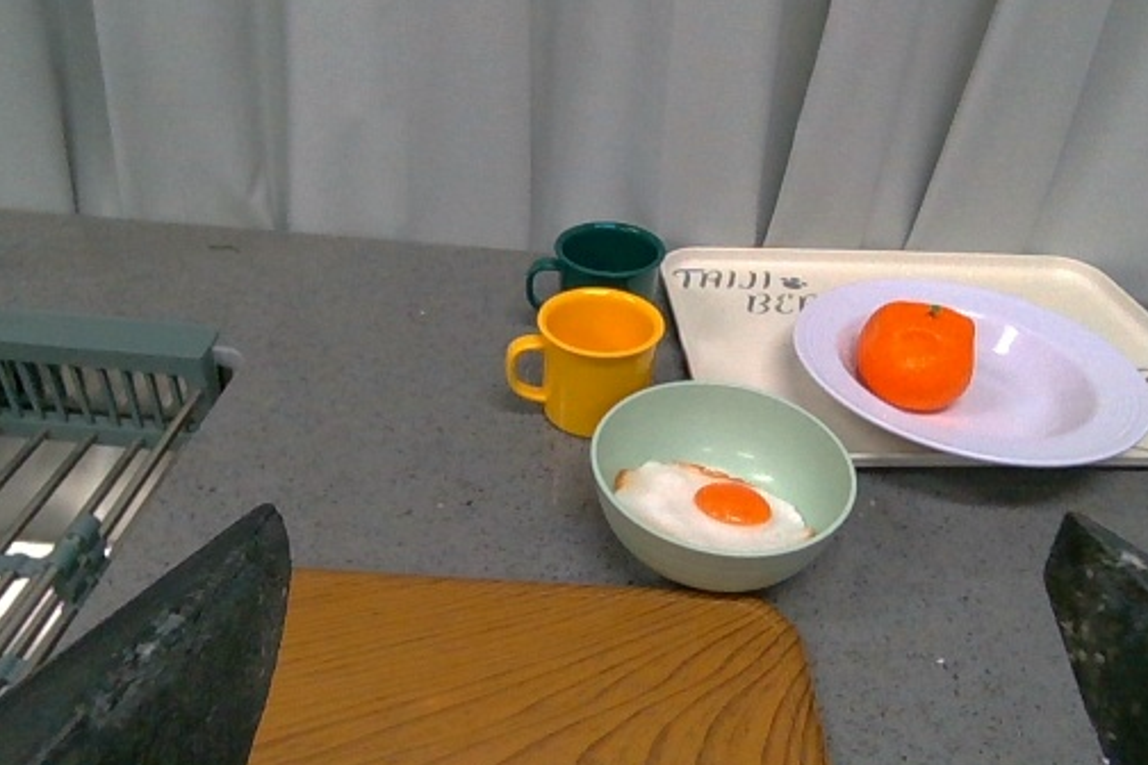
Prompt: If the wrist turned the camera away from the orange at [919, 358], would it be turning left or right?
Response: Left.

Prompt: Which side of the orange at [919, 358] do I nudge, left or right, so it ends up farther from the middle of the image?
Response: Left.

